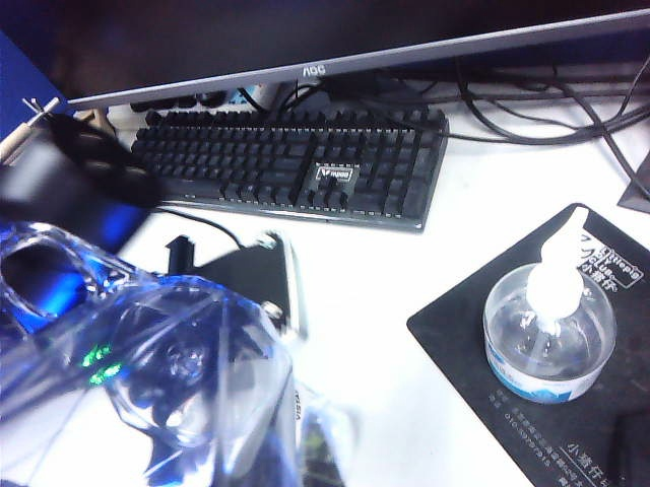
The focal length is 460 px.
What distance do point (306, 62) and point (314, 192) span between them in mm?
133

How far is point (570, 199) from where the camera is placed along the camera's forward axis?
456 millimetres

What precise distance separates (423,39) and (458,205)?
6.69 inches

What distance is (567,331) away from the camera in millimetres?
302

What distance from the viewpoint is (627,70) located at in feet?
1.698

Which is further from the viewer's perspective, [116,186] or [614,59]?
[614,59]

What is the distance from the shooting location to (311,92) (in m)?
0.618

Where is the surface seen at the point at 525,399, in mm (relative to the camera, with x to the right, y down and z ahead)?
(155, 126, 371)

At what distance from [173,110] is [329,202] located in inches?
12.85

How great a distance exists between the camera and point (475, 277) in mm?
439

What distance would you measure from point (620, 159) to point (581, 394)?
9.26 inches

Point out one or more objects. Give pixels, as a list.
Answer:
- transparent plastic cup [151, 387]

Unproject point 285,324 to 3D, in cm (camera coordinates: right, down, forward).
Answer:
(-2.3, 4.2, 23.4)

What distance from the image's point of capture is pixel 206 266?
0.275 metres

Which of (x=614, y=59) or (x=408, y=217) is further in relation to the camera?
(x=614, y=59)

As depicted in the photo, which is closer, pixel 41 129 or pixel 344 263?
pixel 41 129

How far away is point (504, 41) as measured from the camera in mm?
398

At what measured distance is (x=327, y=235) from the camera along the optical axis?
517mm
